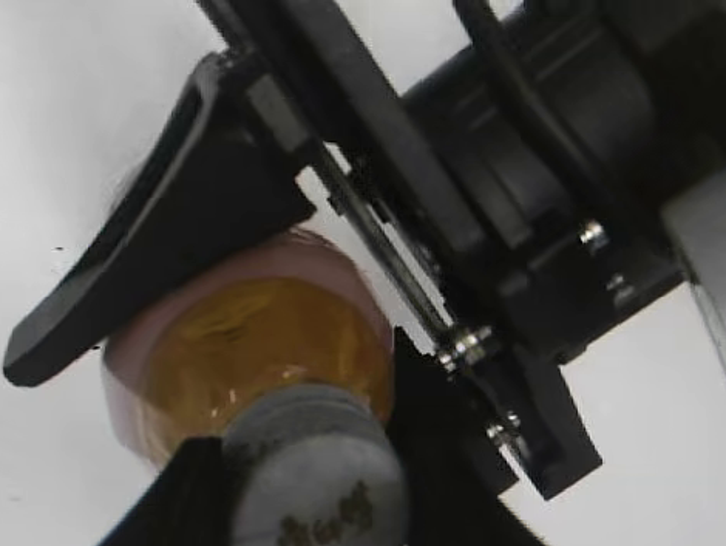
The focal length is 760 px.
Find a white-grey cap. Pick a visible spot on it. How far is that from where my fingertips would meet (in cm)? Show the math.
Where the fingertips would meet: at (319, 501), depth ≈ 12.1 cm
White-grey cap: at (320, 509), depth ≈ 10.6 cm
Ahead = object depth - fingertip depth = 10.6 - 12.1 = -1.5 cm
Right of the fingertips ≈ 0.0 cm
Down from the fingertips ≈ -0.2 cm
Distance = √(ahead² + right² + down²) = √((-1.5)² + 0.0² + (-0.2)²) = 1.5 cm
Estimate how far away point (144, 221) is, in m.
0.128
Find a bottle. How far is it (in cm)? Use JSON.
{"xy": [266, 356], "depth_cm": 13.2}
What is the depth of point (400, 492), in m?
0.109
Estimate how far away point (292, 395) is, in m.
0.118
